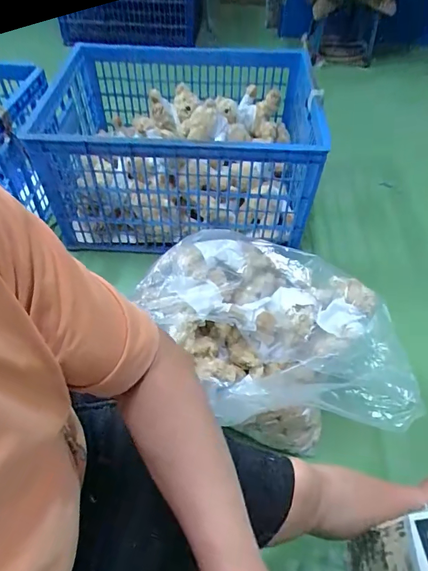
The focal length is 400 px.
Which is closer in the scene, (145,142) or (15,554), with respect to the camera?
(15,554)

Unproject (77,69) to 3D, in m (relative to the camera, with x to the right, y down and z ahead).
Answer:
(-0.483, -0.760, 1.412)

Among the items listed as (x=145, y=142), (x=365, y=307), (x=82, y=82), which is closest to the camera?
(x=365, y=307)

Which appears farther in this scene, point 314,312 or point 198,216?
point 198,216

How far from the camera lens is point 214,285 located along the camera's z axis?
0.921 metres

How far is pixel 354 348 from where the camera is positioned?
77.3 centimetres

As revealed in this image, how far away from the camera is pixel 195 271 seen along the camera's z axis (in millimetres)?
919

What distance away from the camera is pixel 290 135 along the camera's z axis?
1546mm

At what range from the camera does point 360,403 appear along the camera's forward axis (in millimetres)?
723

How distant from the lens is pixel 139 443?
1.244ft

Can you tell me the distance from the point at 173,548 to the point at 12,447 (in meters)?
0.373

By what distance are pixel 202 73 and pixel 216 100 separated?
10.4 centimetres

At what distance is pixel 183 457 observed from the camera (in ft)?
1.161

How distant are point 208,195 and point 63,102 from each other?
57.1cm

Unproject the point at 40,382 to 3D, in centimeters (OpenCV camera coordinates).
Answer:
(-12.4, 6.9, 28.5)

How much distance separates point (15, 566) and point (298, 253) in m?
0.828

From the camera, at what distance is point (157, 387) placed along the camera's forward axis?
37.3cm

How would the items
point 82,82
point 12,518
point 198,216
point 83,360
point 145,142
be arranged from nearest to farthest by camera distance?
point 12,518
point 83,360
point 145,142
point 198,216
point 82,82

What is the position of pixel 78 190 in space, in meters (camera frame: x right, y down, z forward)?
(-0.406, -0.284, 1.201)

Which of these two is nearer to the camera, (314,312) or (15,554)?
(15,554)

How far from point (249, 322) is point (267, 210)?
482 mm

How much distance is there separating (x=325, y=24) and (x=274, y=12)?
15.60 inches

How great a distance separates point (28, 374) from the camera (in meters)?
0.273
